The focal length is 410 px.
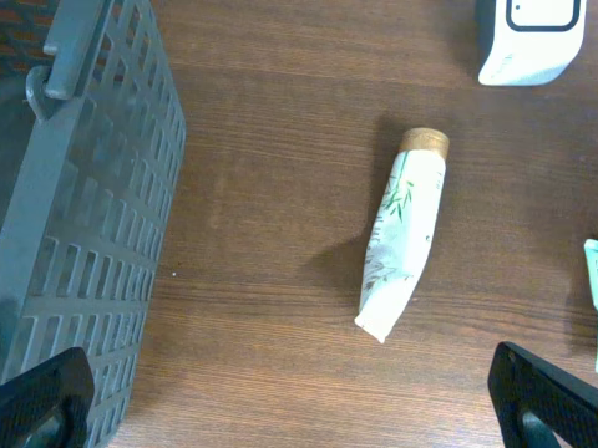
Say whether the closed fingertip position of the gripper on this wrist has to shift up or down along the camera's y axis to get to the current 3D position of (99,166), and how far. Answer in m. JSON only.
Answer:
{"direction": "up", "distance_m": 0.067}

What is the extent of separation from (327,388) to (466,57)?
16.01 inches

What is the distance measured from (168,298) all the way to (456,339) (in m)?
0.295

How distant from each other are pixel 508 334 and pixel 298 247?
0.757ft

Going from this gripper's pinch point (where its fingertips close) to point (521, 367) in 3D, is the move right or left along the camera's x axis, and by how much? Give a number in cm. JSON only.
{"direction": "right", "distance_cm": 4.8}

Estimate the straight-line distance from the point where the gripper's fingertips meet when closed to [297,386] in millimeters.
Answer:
326

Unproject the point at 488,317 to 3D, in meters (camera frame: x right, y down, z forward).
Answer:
(0.193, 0.096, 0.411)

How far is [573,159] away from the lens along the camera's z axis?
0.451m

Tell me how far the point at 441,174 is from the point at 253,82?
23.7 cm

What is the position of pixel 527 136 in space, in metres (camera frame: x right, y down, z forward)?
(0.258, -0.099, 0.458)

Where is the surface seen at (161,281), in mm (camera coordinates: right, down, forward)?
(-143, 60, 418)

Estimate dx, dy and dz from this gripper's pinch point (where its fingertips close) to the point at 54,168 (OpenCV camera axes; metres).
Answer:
(-0.096, -0.056, 0.064)

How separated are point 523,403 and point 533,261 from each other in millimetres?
396

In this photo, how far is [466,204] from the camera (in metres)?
0.439

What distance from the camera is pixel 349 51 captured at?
481 millimetres

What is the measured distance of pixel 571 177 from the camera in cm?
44.7

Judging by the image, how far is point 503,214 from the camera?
0.437 metres

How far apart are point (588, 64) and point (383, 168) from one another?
11.15 inches

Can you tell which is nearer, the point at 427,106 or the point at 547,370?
the point at 547,370

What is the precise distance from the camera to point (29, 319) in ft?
0.573

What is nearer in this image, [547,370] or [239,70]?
[547,370]

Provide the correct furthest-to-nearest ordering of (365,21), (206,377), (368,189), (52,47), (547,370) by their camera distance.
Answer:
(365,21), (368,189), (206,377), (52,47), (547,370)

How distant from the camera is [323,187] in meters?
0.443

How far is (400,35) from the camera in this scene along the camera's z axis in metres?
0.486

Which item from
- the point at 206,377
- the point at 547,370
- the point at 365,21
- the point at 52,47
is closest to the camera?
the point at 547,370

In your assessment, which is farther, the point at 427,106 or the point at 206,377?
the point at 427,106

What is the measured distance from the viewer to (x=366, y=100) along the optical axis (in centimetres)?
46.7
